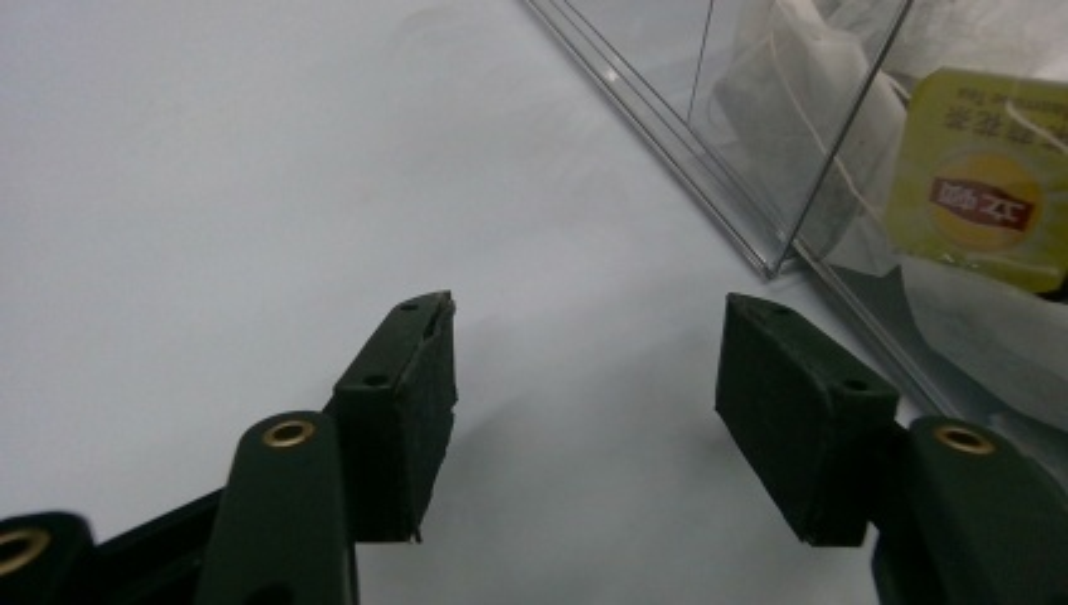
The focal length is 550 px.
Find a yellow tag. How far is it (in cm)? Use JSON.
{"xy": [976, 210], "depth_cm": 8.6}
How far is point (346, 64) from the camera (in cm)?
19.6
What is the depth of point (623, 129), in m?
0.167
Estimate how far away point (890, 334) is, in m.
0.120
